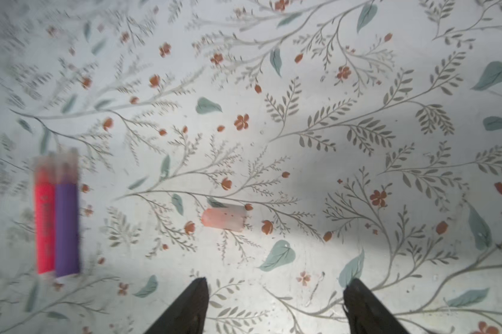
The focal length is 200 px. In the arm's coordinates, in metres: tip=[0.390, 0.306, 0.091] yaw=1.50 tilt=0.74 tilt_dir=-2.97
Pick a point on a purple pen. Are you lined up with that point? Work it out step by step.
Purple pen: pixel (67, 160)
Spot straight below the gripper: (295, 263)
Offset right in the picture ~ -0.262 m
Offset up in the picture ~ 0.101 m
Picture right, in the arm's axes = (cos(yaw), sin(yaw)) = (cos(1.50), sin(1.50)) = (0.071, 0.997)
Picture up, in the arm's axes = (-sin(yaw), cos(yaw)) = (-0.997, 0.071)
Move = offset right * picture right + offset up * picture up = -0.262 * (0.071, 0.997) + 0.101 * (-0.997, 0.071) = (-0.119, -0.254) m
Goal = tip + move = (0.390, 0.306) + (-0.119, -0.254) = (0.271, 0.052) m
Length of the move = sqrt((-0.119)**2 + (-0.254)**2) = 0.280 m
Lined up (within 0.02 m)? 0.280 >= 0.02, so no
